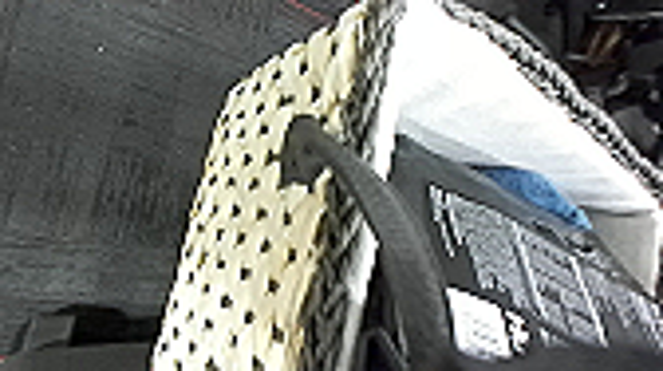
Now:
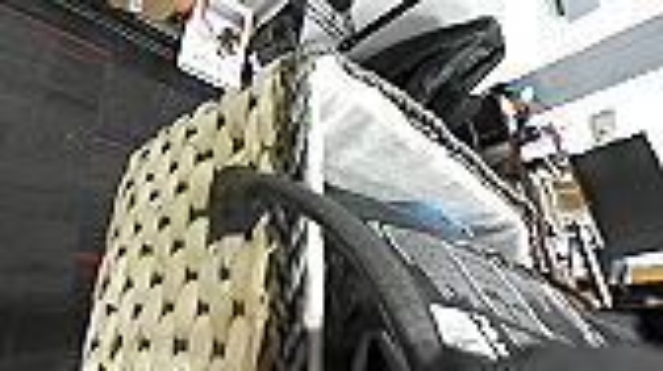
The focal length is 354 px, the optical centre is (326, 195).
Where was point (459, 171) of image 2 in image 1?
[583, 140]
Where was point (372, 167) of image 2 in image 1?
[464, 126]
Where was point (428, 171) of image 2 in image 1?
[538, 137]
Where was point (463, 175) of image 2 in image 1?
[587, 145]
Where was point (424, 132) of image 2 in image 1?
[541, 88]
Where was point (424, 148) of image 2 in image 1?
[538, 108]
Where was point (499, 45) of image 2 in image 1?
out of view
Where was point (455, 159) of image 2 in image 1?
[580, 125]
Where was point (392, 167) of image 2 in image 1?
[490, 128]
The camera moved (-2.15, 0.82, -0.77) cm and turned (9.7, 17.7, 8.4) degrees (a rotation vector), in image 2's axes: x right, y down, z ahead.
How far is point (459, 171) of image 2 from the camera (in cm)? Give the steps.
Match in image 1: (583, 140)
Lens distortion: small
Without the rotation = (583, 140) rotated by (-9.7, -17.7, -8.4) degrees = (436, 180)
Shift in x = 436 - 459 = -23 px
Pixels from centre = 436 - 326 = 110 px
Depth = (focal length × move right - pixels from centre × move ahead) / shift = (354 × (-2.15) - 110 × (-0.77)) / (-23) = (-761.1 - (-84.7)) / (-23) = -676.4 / (-23) = 29.4 cm
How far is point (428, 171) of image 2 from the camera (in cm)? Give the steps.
Match in image 1: (538, 137)
Lens distortion: small
Without the rotation = (538, 137) rotated by (-9.7, -17.7, -8.4) degrees = (402, 182)
Shift in x = 402 - 428 = -26 px
Pixels from centre = 402 - 326 = 76 px
Depth = (focal length × move right - pixels from centre × move ahead) / shift = (354 × (-2.15) - 76 × (-0.77)) / (-26) = (-761.1 - (-58.52)) / (-26) = -702.58 / (-26) = 27.0 cm
